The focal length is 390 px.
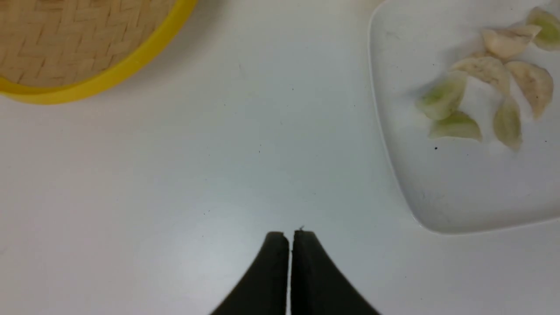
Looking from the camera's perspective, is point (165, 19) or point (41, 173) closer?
point (165, 19)

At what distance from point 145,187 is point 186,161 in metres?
0.05

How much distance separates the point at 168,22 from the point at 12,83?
5.89 inches

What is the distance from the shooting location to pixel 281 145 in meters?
0.39

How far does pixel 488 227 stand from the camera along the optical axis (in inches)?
14.25

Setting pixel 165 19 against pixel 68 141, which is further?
pixel 68 141

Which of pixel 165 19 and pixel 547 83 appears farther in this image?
pixel 547 83

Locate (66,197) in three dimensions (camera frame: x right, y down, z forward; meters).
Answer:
(-0.213, 0.035, 0.393)

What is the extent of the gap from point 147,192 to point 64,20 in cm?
18.3

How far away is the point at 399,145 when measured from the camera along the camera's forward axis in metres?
0.37

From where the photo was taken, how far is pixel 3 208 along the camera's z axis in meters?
0.39

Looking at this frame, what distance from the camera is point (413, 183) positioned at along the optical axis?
368 mm

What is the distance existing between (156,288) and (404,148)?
0.887 feet

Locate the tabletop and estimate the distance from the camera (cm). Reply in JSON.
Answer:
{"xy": [175, 175], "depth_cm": 39.0}

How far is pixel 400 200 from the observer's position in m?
0.37

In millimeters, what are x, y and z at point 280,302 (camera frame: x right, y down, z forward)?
(0, 28, 78)

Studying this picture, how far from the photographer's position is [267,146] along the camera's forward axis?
38.8 cm

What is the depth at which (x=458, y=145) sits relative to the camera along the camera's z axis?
0.37 metres
